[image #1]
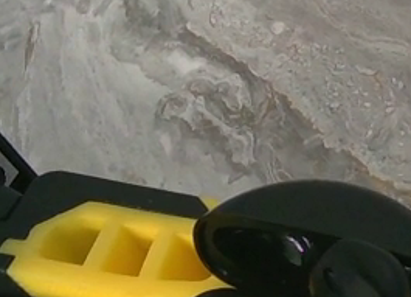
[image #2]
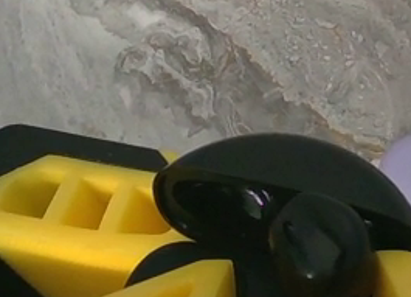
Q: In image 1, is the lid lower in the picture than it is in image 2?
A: yes
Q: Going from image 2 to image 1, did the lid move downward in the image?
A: yes
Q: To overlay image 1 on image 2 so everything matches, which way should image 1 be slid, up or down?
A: up
